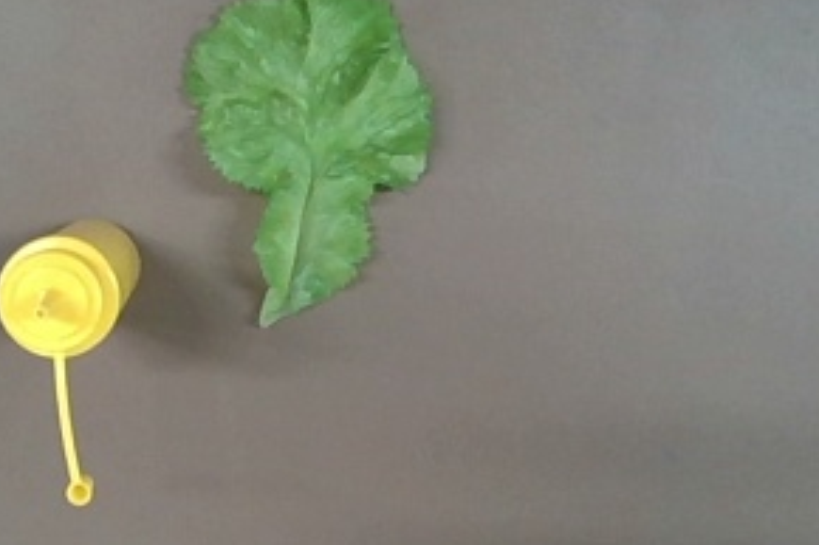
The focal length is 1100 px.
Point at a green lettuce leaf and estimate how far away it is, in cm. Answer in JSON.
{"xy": [306, 91], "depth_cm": 53.6}
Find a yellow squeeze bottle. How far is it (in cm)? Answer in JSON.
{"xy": [69, 280], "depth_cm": 40.9}
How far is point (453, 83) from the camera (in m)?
0.550
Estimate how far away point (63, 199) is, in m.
0.553
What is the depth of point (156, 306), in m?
0.561
